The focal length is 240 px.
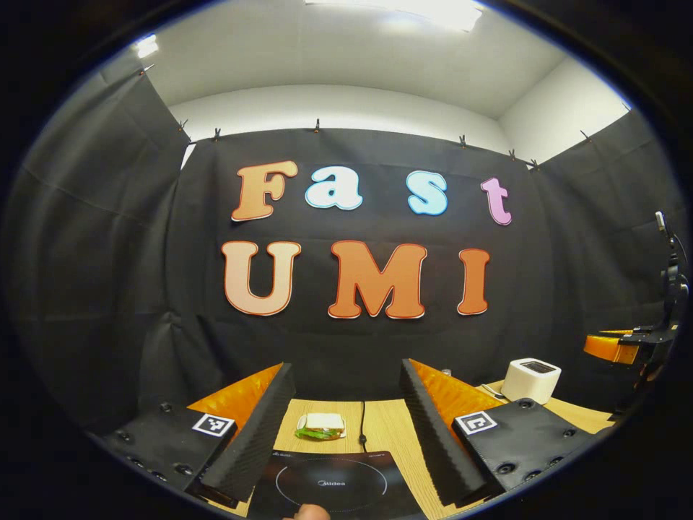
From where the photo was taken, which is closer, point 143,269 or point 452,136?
point 143,269

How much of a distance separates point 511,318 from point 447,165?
849 mm

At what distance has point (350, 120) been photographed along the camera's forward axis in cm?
116.2

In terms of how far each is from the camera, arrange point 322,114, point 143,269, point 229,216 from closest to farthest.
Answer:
point 143,269
point 229,216
point 322,114

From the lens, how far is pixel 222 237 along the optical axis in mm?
848

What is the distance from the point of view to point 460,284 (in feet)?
2.71

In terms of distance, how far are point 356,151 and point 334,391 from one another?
1149 millimetres

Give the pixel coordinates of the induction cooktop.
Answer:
(332, 487)

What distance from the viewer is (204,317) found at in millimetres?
800

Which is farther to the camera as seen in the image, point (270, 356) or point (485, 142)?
point (485, 142)

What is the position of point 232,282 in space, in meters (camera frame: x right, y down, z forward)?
(-0.440, 0.096, 0.814)

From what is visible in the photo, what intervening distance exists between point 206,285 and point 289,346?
43.6cm

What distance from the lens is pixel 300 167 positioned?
2.959 feet

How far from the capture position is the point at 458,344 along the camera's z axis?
2.612 ft

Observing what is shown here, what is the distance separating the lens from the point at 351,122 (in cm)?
116.0

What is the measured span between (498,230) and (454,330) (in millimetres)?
531

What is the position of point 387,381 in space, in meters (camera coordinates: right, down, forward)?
(0.163, 0.539, 0.778)

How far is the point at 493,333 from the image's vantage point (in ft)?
2.64
